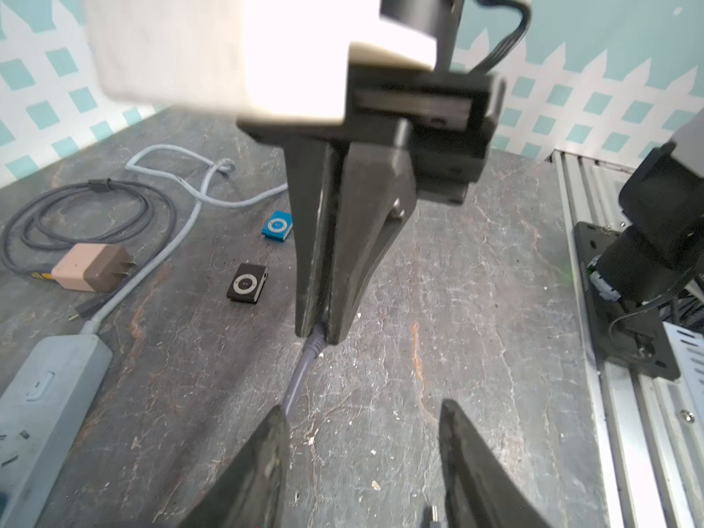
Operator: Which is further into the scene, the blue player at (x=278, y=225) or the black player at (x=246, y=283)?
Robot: The blue player
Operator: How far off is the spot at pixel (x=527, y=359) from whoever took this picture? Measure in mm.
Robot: 279 mm
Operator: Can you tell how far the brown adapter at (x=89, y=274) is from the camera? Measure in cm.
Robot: 28.3 cm
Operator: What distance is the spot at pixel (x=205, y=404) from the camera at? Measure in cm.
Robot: 24.1 cm
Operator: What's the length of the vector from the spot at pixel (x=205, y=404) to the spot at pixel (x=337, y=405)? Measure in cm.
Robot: 10.5 cm
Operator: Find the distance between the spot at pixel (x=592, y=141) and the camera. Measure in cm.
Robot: 51.5 cm
